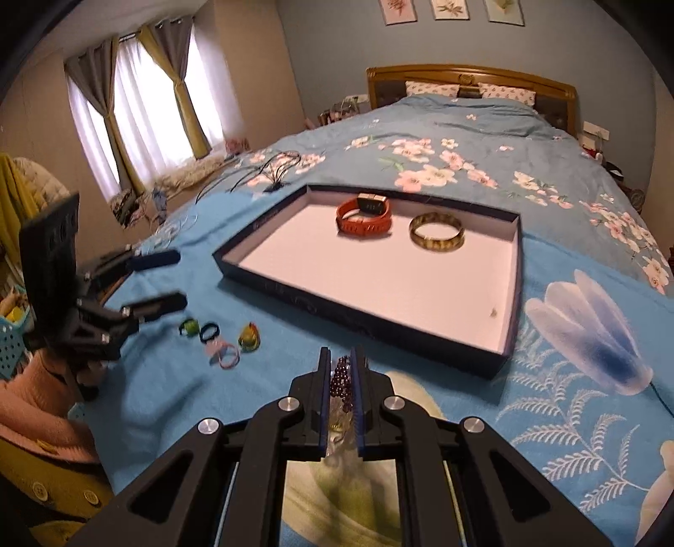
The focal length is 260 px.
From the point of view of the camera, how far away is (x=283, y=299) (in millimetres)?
233

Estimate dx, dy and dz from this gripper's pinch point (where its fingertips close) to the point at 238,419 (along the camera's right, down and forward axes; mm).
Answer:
(-74, 56, 32)

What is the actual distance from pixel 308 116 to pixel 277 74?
0.66 m

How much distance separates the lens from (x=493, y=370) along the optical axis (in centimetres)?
13.8

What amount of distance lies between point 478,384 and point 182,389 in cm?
23.4

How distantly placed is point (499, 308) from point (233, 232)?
1.173 ft

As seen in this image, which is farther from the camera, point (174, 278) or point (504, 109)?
point (504, 109)

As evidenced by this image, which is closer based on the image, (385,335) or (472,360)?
(472,360)

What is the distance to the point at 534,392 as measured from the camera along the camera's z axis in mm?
130

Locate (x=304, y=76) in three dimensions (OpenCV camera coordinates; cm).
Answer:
(-36.9, -235.7, 208.3)

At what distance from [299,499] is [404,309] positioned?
16.1cm

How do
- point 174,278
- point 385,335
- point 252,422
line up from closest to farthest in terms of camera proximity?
1. point 252,422
2. point 385,335
3. point 174,278

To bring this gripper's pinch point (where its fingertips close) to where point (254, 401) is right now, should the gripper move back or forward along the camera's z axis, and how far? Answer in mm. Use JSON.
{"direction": "forward", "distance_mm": 42}

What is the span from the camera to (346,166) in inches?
23.58

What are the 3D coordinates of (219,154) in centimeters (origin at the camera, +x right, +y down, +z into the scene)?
(-117.6, -135.3, 209.7)

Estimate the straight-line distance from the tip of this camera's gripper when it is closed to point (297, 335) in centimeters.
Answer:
8.6

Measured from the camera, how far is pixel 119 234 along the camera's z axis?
4.740ft

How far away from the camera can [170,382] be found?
19.2cm

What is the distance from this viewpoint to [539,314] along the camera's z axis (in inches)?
6.71

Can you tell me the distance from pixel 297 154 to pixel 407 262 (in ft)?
3.23

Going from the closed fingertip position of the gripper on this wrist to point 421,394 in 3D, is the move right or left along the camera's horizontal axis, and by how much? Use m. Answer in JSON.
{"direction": "right", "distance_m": 0.053}

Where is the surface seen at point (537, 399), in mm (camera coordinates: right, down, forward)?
(135, 73, 125)

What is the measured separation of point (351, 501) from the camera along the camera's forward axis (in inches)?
4.40

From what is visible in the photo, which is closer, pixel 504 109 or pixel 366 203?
pixel 366 203

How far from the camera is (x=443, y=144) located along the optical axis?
2.331 feet

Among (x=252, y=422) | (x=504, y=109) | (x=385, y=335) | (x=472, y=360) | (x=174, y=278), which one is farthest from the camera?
(x=504, y=109)

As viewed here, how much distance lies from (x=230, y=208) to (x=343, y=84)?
97.08 inches
